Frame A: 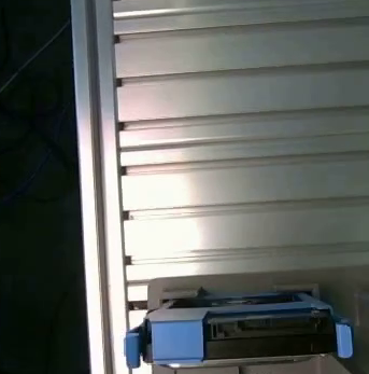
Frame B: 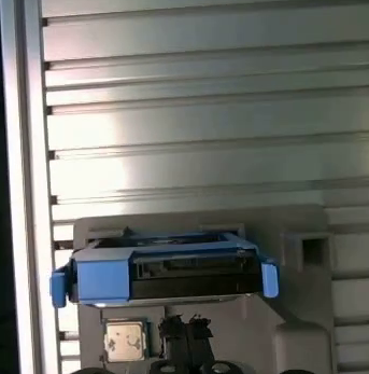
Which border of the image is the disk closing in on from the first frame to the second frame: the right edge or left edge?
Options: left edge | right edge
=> left edge
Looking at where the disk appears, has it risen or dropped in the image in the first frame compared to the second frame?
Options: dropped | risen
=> dropped
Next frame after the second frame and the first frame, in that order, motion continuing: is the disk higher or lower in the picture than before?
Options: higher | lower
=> lower
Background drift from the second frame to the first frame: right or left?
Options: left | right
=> right
